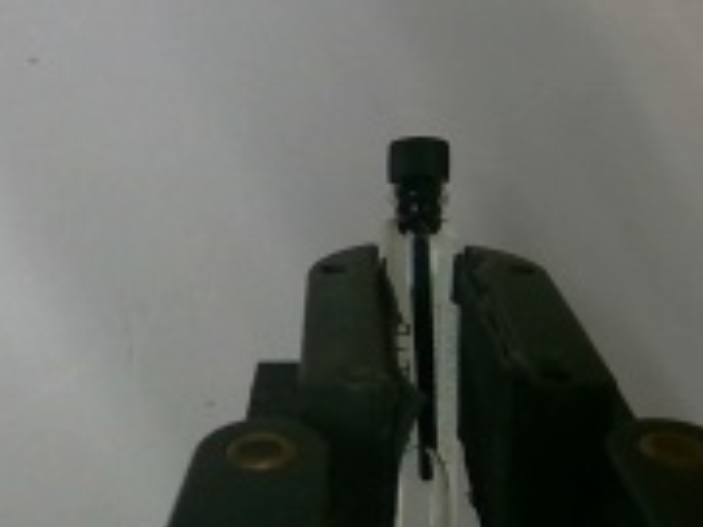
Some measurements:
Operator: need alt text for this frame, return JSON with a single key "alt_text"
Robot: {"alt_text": "Wrist-camera view of two dark jaws holding a slim clear object with a black end over a plain pale grey surface"}
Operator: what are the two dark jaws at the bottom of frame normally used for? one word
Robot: Grasping
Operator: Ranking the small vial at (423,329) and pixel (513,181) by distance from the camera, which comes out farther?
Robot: pixel (513,181)
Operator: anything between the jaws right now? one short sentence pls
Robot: Yes, they're holding a slim clear tube-like object with a black cap-like end and a dark strip down its middle.
